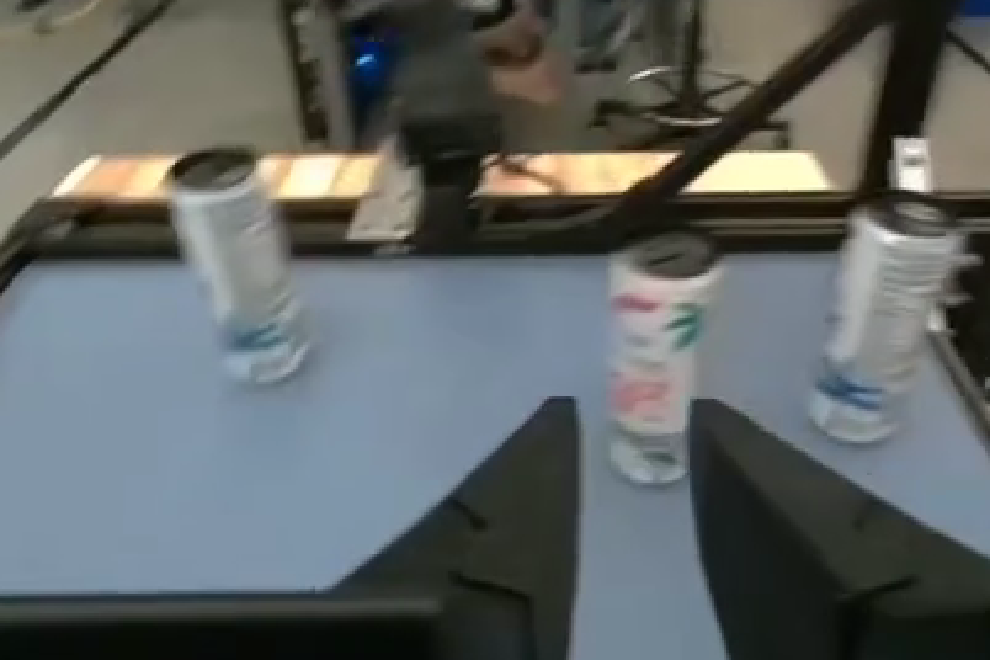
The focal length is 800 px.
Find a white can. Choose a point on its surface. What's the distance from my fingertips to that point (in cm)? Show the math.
Where the fingertips would meet: pixel (633, 434), depth ~ 11.0 cm
White can: pixel (663, 267), depth ~ 41.0 cm
Forward = object depth - fingertip depth = 41.0 - 11.0 = 30.0 cm
Right of the fingertips ~ 4.3 cm
Down from the fingertips ~ -3.3 cm
Total distance = sqrt(forward**2 + right**2 + down**2) = sqrt(30.0**2 + 4.3**2 + (-3.3)**2) = 30.5 cm
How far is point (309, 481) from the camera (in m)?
0.505
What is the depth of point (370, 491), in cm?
50.0
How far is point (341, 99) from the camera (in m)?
2.256
